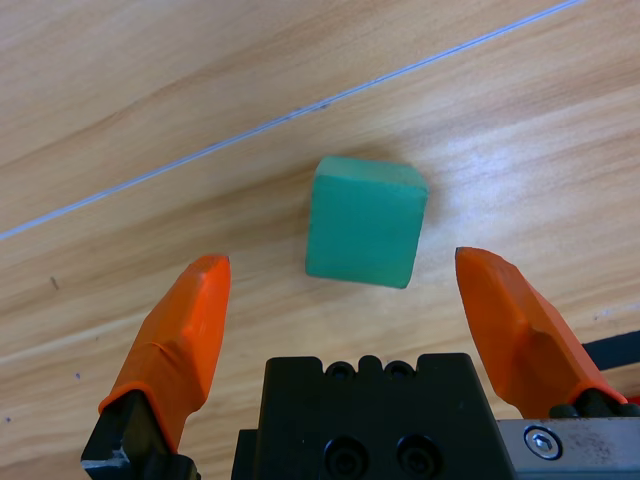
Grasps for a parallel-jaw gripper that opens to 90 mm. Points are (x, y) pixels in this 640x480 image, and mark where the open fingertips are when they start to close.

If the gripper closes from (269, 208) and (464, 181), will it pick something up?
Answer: Yes

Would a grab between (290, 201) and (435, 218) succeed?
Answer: Yes

